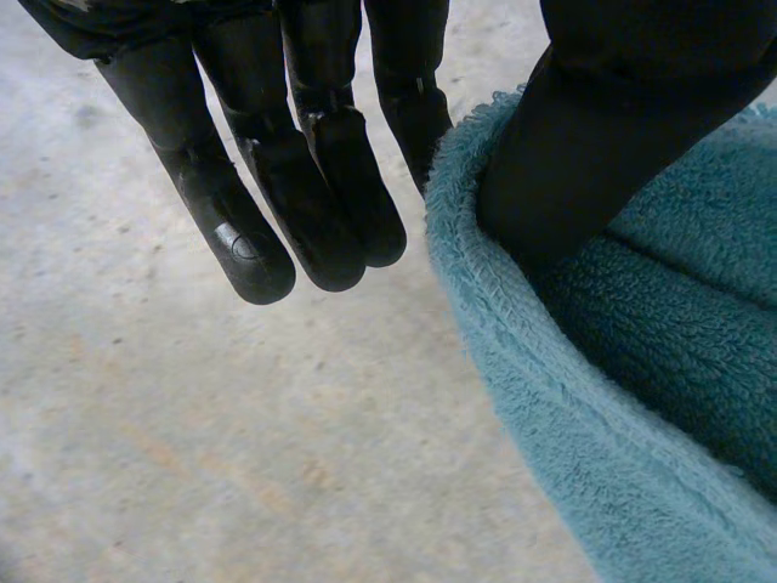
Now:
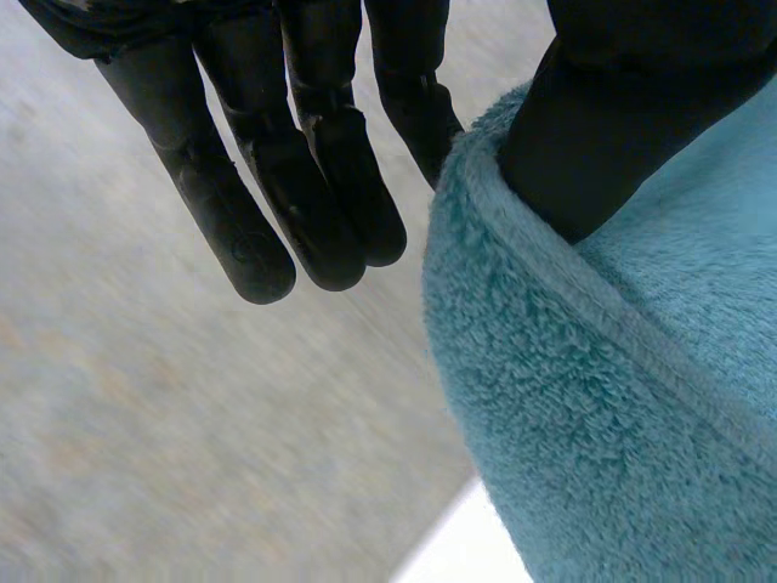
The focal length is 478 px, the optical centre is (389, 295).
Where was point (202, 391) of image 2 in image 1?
[358, 491]
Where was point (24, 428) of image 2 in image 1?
[200, 554]
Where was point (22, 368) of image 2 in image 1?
[188, 494]
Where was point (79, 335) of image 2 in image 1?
[233, 453]
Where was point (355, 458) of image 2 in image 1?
[529, 540]
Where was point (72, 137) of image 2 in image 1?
[197, 266]
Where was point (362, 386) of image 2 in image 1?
[519, 459]
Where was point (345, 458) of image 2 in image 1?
[519, 542]
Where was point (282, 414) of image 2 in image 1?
[443, 503]
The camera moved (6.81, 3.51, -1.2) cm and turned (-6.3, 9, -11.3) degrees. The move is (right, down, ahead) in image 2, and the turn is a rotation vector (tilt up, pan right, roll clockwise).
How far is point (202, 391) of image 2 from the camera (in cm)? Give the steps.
Match in image 1: (358, 491)
Lens distortion: small
Without the rotation = (358, 491) rotated by (6.3, -9, 11.3) degrees = (251, 420)
Shift in x = 251 − 202 = 49 px
Pixels from centre = 251 − 389 = -138 px
Depth = (focal length × move right − pixels from centre × move ahead) ÷ shift = (478 × 6.81 − (-138) × (-1.2)) ÷ 49 = (3255.18 − 165.6) ÷ 49 = 3089.58 ÷ 49 = 63.1 cm
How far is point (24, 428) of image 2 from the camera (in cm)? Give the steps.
Match in image 1: (200, 554)
Lens distortion: small
Without the rotation = (200, 554) rotated by (6.3, -9, 11.3) degrees = (74, 458)
Shift in x = 74 − 24 = 50 px
Pixels from centre = 74 − 389 = -315 px
Depth = (focal length × move right − pixels from centre × move ahead) ÷ shift = (478 × 6.81 − (-315) × (-1.2)) ÷ 50 = (3255.18 − 378) ÷ 50 = 2877.18 ÷ 50 = 57.5 cm
